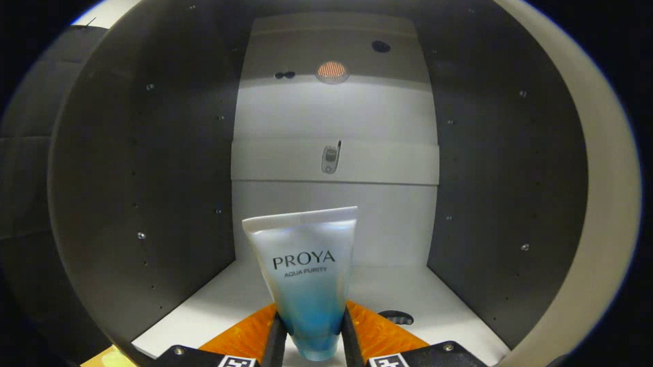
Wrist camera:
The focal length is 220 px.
How far into the scene is the spot at pixel 138,219, counting from the camera? A rough figure will do. Don't use digits. one hundred forty millimetres
How far into the scene is the white-to-blue cosmetic tube @ 306,272, counting from the camera? A rough figure will do. Don't use digits. ninety millimetres
How far into the scene is the white cabinet floor @ 414,296, counting from the camera? A rough figure will do. Don't use digits. two hundred thirty-two millimetres
How far into the scene is the small metal fitting @ 330,158, counting from the camera? A rough figure will do. Don't use digits. three hundred twenty-five millimetres
How far into the scene is the spot at pixel 191,224, counting from the camera? A rough figure will do. Don't use digits. two hundred twenty-two millimetres
How far into the scene is the open cabinet @ 160,176, counting from the camera? A rough figure will do. Don't use digits. one hundred seventy-three millimetres
Straight-line distance, the pale back panel @ 335,122 to the white-to-blue cosmetic tube @ 306,272? A rough figure will do. Don't use digits. two hundred eighty-three millimetres
How far does the camera sit from the pale back panel @ 335,122? A rough figure will do. Don't use digits. three hundred twenty-eight millimetres
